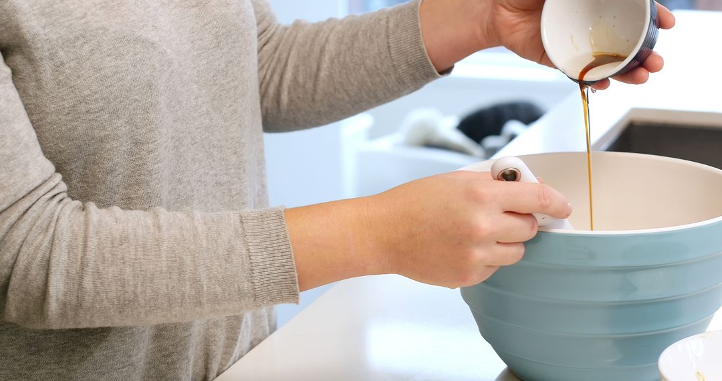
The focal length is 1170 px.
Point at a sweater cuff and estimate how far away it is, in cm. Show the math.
Location: (270, 257)
Opposite edges: (261, 210), (279, 303)
Size in the image = √((279 - 261)² + (303 - 210)²) = 95 px
True size ≈ 9.0 cm
Depth = focal length × true size / size in the image = 1170 × 9.0 / 95 = 110.8 cm
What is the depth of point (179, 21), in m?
1.333
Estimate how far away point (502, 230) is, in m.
1.069
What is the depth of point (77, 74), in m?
1.192
